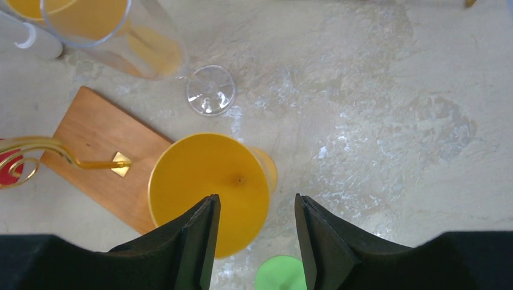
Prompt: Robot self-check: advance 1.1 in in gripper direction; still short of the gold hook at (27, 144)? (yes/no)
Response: Yes

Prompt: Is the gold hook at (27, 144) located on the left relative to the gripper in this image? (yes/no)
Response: Yes

